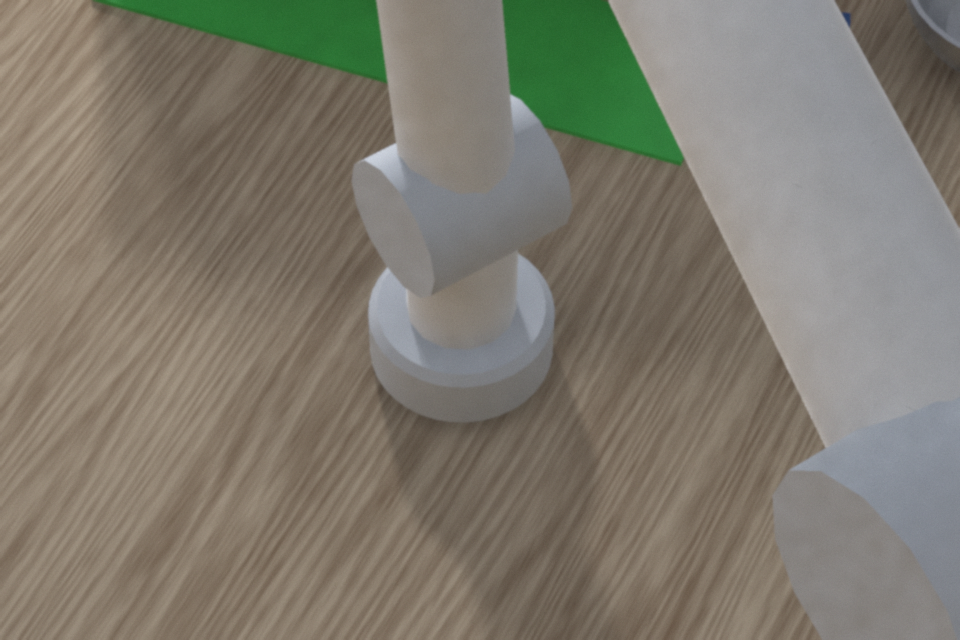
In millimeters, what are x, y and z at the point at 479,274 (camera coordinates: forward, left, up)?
(966, 0, 19)

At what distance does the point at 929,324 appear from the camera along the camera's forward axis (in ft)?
1.61

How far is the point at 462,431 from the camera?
3.356 feet

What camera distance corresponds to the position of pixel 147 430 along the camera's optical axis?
1022 mm

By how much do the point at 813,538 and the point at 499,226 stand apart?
0.46 meters

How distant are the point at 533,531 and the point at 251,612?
0.12 meters

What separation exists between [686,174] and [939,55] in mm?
137

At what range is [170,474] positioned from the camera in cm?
100.9

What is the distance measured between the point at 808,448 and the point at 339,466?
205 millimetres

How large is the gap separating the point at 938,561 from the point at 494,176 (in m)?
0.49

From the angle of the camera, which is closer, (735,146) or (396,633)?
(735,146)

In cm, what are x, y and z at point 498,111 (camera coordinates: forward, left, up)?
(90.6, -0.7, 8.1)

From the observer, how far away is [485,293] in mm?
978

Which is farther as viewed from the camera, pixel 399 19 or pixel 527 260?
pixel 527 260

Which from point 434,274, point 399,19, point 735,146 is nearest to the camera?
point 735,146

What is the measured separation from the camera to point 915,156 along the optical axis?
52.6 cm

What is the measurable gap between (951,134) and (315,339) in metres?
0.33

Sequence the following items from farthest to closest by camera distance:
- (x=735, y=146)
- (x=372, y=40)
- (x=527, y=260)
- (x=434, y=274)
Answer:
(x=372, y=40) > (x=527, y=260) > (x=434, y=274) > (x=735, y=146)

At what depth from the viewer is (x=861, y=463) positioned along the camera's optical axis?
1.549 ft

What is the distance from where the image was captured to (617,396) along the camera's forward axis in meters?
1.03

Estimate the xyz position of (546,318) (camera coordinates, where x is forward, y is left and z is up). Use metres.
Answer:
(1.017, -0.029, 0.001)

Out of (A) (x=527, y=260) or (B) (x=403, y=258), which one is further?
(A) (x=527, y=260)

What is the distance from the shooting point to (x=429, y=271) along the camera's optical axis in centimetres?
93.2
